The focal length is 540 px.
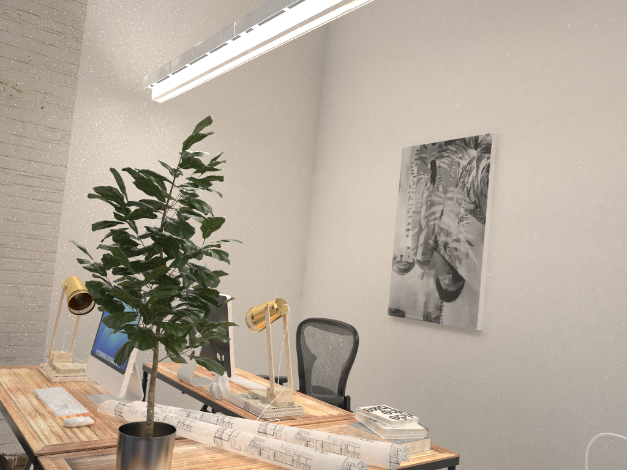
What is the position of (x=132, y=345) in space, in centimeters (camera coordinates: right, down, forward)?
(-48, 27, 144)

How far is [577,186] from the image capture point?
9.41 ft

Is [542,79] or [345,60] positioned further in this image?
[345,60]

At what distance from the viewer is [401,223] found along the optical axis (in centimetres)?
377

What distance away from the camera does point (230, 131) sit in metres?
4.22

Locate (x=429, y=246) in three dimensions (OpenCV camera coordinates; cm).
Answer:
(76, 2, 355)

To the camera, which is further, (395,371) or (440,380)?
(395,371)

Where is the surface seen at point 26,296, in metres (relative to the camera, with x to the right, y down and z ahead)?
(-1.78, 0.33, 3.36)

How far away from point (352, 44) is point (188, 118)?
1.51 metres

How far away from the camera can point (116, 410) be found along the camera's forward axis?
208cm

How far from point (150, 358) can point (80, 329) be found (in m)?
0.54

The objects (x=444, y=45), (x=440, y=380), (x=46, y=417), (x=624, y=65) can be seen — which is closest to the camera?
(x=46, y=417)

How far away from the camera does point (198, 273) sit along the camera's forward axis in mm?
1487

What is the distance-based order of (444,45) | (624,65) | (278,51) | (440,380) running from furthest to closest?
(278,51) → (444,45) → (440,380) → (624,65)

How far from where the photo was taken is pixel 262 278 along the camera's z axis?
4.42 metres

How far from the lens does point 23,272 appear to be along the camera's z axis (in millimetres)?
3349

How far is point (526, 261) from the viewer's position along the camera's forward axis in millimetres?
3051

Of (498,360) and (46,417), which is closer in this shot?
(46,417)

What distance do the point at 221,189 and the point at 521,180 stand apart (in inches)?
85.6

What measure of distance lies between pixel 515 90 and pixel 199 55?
72.3 inches

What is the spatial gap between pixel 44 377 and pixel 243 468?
1448 millimetres

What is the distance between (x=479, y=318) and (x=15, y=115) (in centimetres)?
306

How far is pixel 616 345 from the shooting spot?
263 cm
